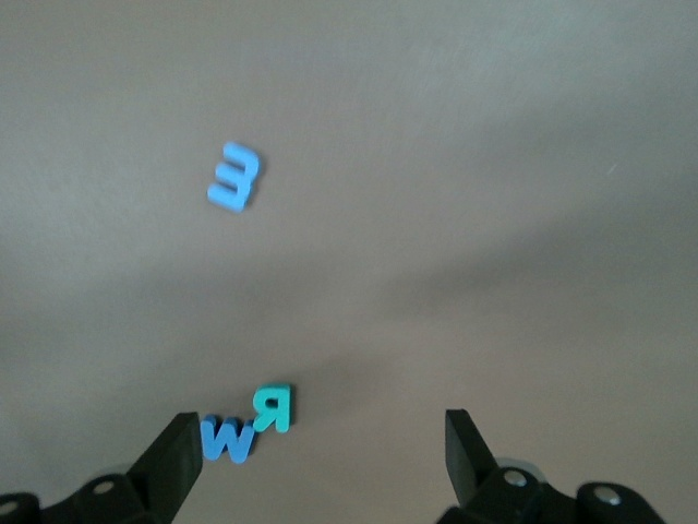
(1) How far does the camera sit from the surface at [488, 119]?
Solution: Approximately 10.3 inches.
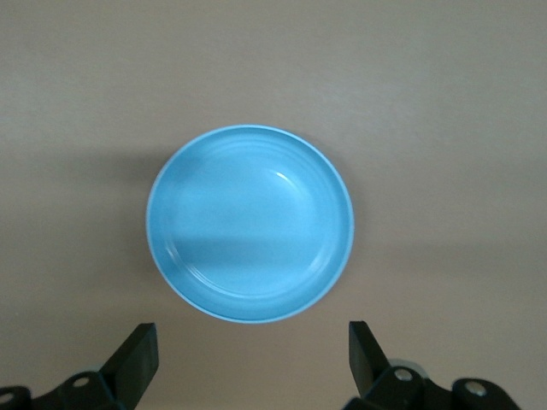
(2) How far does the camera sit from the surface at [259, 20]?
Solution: Approximately 11.9 inches.
